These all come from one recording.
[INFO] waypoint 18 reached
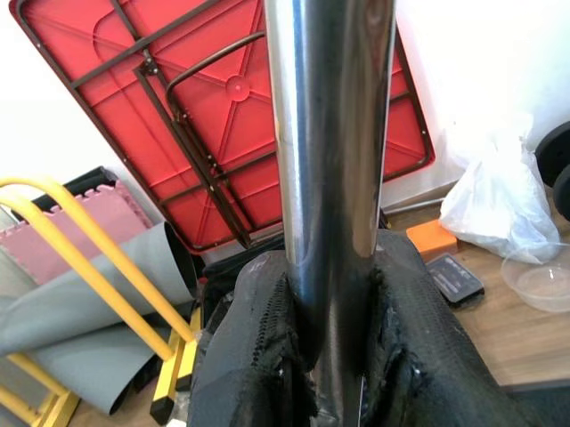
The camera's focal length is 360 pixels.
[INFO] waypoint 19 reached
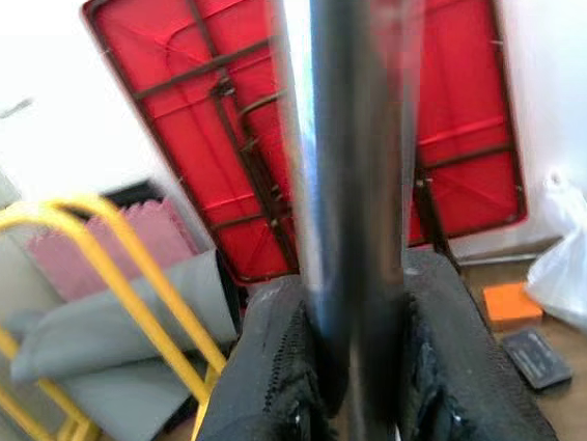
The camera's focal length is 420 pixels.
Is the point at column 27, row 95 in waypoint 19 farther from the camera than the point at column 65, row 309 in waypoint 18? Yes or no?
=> Yes.
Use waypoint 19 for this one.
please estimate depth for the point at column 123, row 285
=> 102.1 centimetres.
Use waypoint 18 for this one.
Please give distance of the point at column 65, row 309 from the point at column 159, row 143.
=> 55.6 centimetres.
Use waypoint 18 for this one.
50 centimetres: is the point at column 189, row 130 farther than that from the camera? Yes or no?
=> Yes.
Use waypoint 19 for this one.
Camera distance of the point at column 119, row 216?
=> 97.7 centimetres.
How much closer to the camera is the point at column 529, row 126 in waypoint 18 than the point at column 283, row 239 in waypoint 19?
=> 27.3 centimetres.
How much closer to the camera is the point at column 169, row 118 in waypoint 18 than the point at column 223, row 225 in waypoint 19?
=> 26.2 centimetres.
